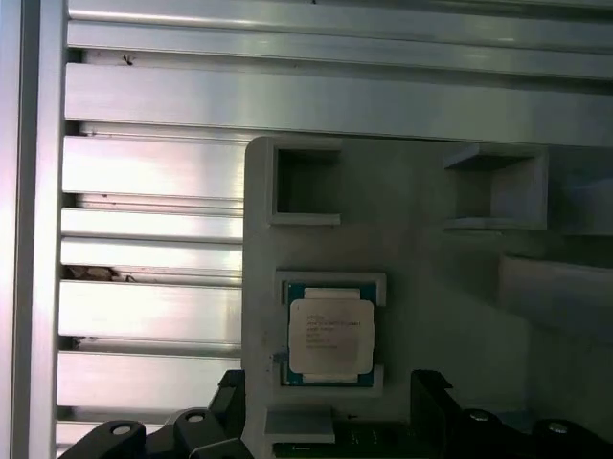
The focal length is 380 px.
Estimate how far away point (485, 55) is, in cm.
21.0
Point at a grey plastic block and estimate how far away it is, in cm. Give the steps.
Location: (501, 181)
Opposite edges: (456, 186), (547, 186)
Span in the image = 547 − 456 = 91 px
True span ≈ 4.6 cm
Depth = focal length × true span ÷ span in the image = 380 × 4.6 ÷ 91 = 19.2 cm
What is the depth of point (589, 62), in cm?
21.2
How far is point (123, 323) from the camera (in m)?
0.209
